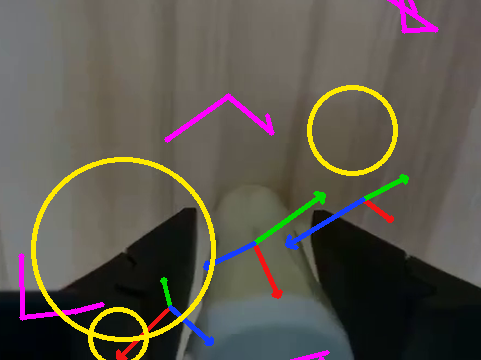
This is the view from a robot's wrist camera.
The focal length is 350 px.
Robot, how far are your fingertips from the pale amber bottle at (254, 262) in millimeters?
37
